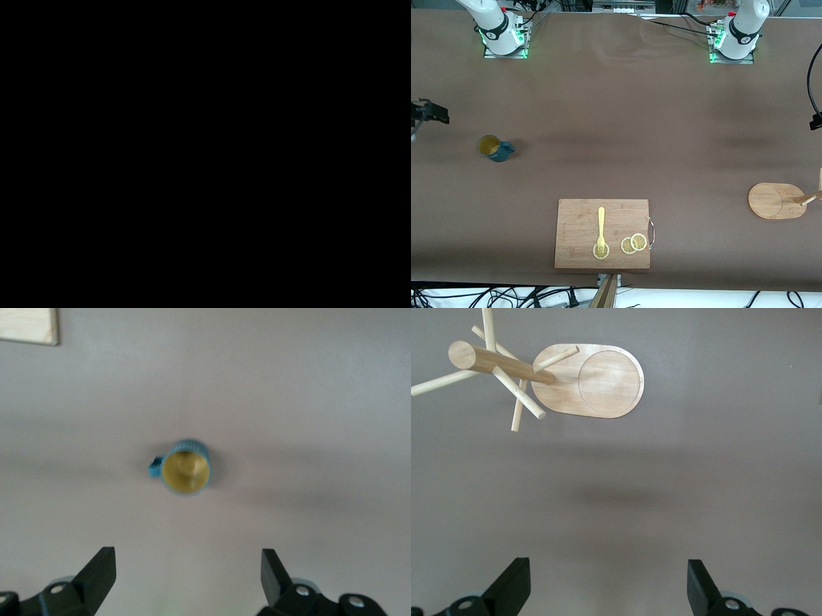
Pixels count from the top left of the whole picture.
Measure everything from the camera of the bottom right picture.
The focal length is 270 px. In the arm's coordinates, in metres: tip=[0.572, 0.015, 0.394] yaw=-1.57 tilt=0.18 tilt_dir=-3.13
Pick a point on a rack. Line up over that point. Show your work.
Rack: at (590, 380)
Spot straight below the gripper: (621, 441)
Offset right in the image ≈ -0.055 m
Offset up in the image ≈ 0.122 m
Image right, in the arm's axes = (cos(yaw), sin(yaw)) = (cos(-1.57), sin(-1.57)) = (0.001, -1.000)
Image up, in the arm's axes = (-sin(yaw), cos(yaw)) = (1.000, 0.001)
Move = offset right * image right + offset up * image up = -0.055 * (0.001, -1.000) + 0.122 * (1.000, 0.001) = (0.122, 0.055) m
Target = tip + move = (0.572, 0.015) + (0.122, 0.055) = (0.694, 0.070) m
Distance to move = sqrt(0.122^2 + 0.055^2) = 0.134 m
Lined up before the move (within 0.02 m)? 0.134 >= 0.02, so no
